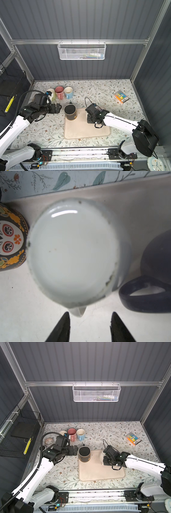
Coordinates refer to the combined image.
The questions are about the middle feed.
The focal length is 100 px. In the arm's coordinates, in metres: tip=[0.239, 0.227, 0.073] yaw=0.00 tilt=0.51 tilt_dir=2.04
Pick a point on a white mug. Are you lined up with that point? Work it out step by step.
White mug: pixel (71, 252)
Where the gripper would land: (99, 294)
Error right in the picture: about 0.001 m
Error up in the picture: about 0.055 m
Picture right, in the arm's axes = (cos(yaw), sin(yaw)) = (cos(0.00), sin(0.00)) = (1.000, 0.000)
Picture up, in the arm's axes = (-sin(yaw), cos(yaw)) = (0.000, 1.000)
Move = error right * picture right + error up * picture up = 0.001 * (1.000, 0.000) + 0.055 * (0.000, 1.000) = (0.001, 0.055) m
Goal = tip + move = (0.239, 0.227) + (0.001, 0.055) = (0.240, 0.282) m
Distance to move = sqrt(0.001^2 + 0.055^2) = 0.055 m
Lined up (within 0.02 m)? 0.055 >= 0.02, so no
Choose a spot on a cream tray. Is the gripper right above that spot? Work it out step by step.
Cream tray: pixel (13, 312)
Where the gripper would land: (99, 294)
Error right in the picture: about -0.164 m
Error up in the picture: about -0.044 m
Picture right, in the arm's axes = (cos(yaw), sin(yaw)) = (cos(0.00), sin(0.00)) = (1.000, 0.000)
Picture up, in the arm's axes = (-sin(yaw), cos(yaw)) = (0.000, 1.000)
Move = error right * picture right + error up * picture up = -0.164 * (1.000, 0.000) + (-0.044) * (0.000, 1.000) = (-0.164, -0.044) m
Goal = tip + move = (0.239, 0.227) + (-0.164, -0.044) = (0.075, 0.183) m
Distance to move = sqrt((-0.164)^2 + (-0.044)^2) = 0.170 m
Lined up (within 0.02 m)? 0.170 >= 0.02, so no
